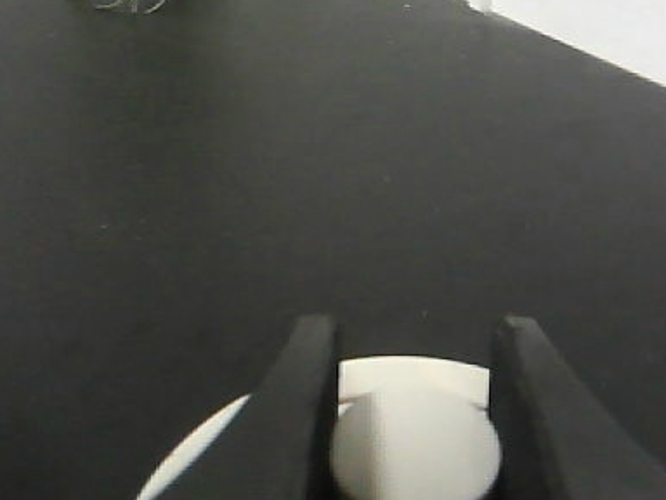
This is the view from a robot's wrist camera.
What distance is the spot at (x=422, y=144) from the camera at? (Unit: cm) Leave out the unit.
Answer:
67.6
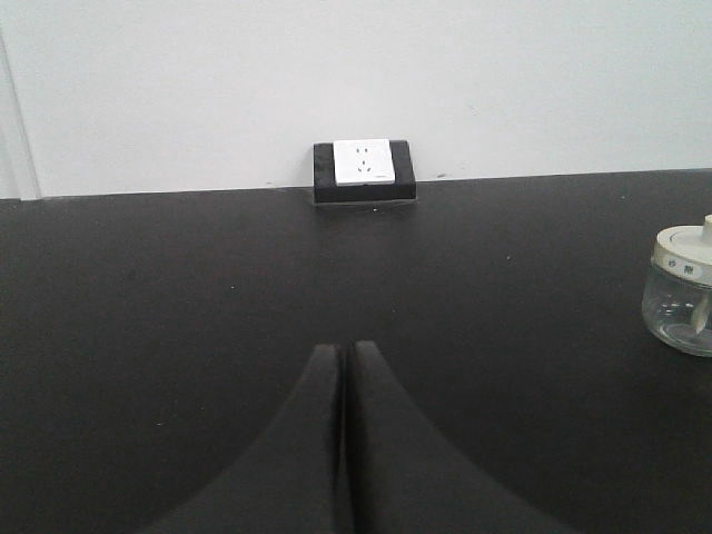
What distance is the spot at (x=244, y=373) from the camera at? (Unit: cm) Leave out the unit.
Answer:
41.5
